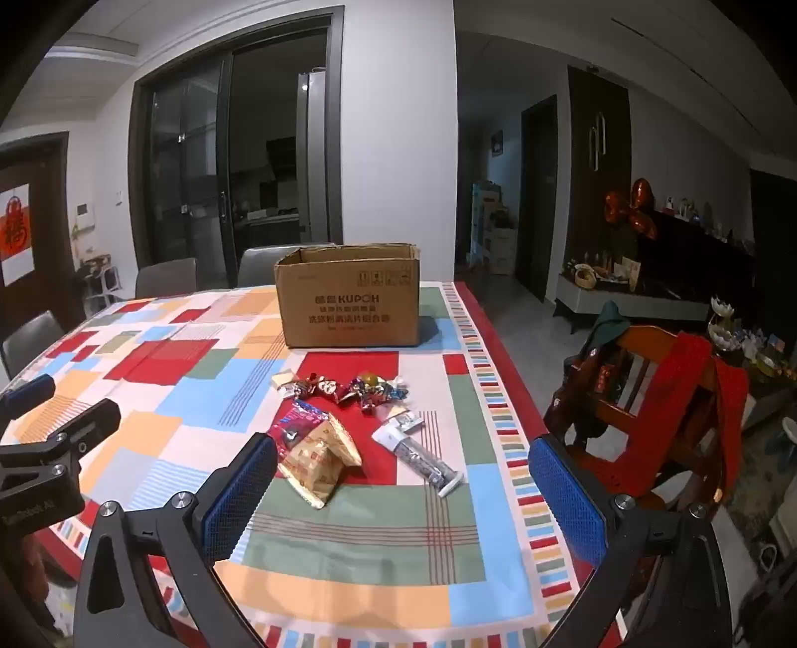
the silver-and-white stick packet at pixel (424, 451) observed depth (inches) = 12
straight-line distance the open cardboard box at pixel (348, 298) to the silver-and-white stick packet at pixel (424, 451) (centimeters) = 27
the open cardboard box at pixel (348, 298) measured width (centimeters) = 23
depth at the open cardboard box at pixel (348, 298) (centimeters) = 47
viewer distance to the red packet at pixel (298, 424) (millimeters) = 317
